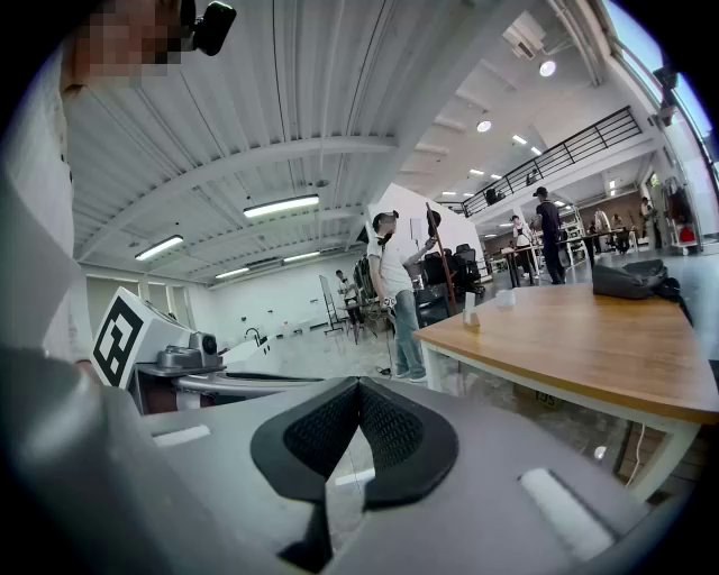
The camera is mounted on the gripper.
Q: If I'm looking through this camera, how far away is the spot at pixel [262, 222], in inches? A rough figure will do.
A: It's 127 in away.
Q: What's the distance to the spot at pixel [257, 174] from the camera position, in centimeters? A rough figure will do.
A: Roughly 185 cm from the viewpoint.
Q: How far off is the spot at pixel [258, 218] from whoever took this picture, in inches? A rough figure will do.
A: 118 in, roughly.
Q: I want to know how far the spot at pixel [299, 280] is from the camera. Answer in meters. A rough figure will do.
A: Around 5.10 m.
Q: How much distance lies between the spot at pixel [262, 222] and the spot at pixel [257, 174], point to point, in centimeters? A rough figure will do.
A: Estimated: 155 cm.
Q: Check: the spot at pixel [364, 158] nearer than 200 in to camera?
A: Yes
